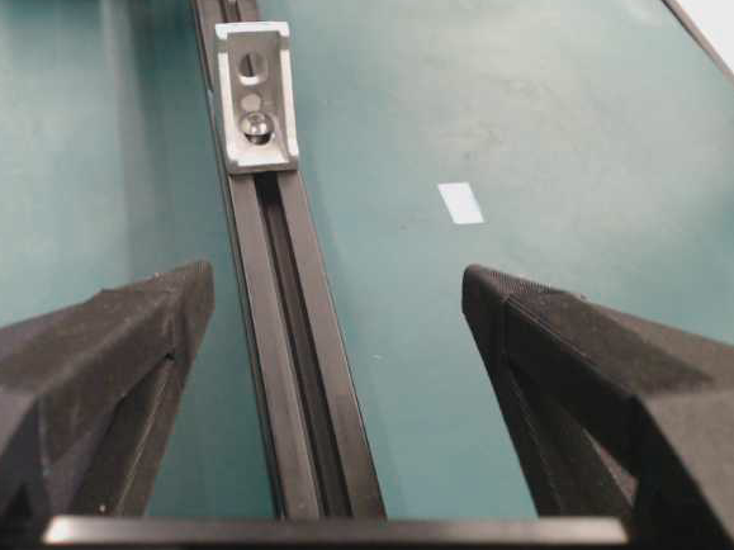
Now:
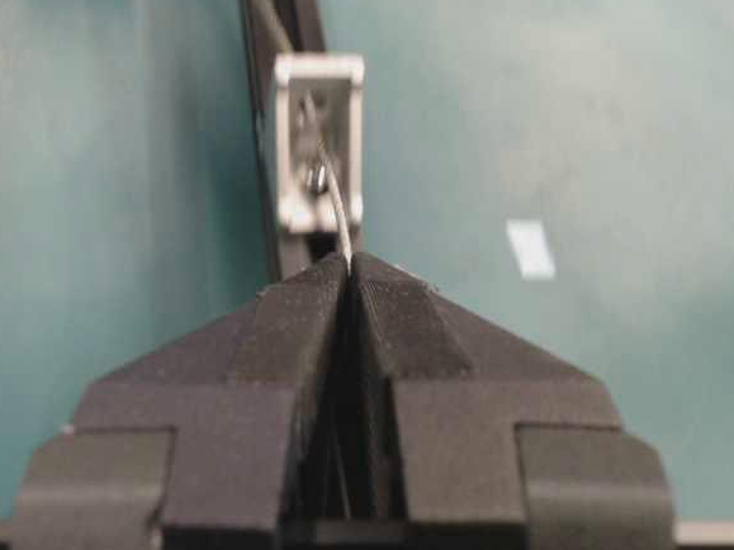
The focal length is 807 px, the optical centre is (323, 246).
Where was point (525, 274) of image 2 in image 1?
[456, 223]
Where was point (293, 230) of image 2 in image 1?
[241, 170]
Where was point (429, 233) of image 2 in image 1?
[370, 193]
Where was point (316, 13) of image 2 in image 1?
[256, 13]
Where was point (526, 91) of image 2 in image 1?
[452, 79]
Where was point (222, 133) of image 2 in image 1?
[185, 125]
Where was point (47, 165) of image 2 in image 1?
[34, 158]
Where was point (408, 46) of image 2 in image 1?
[346, 49]
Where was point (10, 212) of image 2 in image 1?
[3, 196]
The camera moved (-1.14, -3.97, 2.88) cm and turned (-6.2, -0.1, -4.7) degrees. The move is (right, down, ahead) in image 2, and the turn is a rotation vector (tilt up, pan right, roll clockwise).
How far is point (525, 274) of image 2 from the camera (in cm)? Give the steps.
In image 1: (456, 223)
Lens distortion: small
With the camera's turn undone = (456, 223) rotated by (6.2, 0.1, 4.7) degrees = (464, 146)
Disparity in y = 146 - 274 = -128 px
Pixels from centre = 146 - 246 = -100 px
Depth = (focal length × move down - pixels from centre × move ahead) / disparity = (807 × (-3.97) - (-100) × 2.88) / (-128) = (-3203.79 - (-288)) / (-128) = -2915.79 / (-128) = 22.8 cm
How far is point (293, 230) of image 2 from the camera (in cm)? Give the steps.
In image 1: (241, 170)
Lens distortion: small
With the camera's turn undone = (241, 170) rotated by (6.2, 0.1, 4.7) degrees = (251, 74)
Disparity in y = 74 - 230 = -156 px
Pixels from centre = 74 - 246 = -172 px
Depth = (focal length × move down - pixels from centre × move ahead) / disparity = (807 × (-3.97) - (-172) × 2.88) / (-156) = (-3203.79 - (-495.36)) / (-156) = -2708.43 / (-156) = 17.4 cm
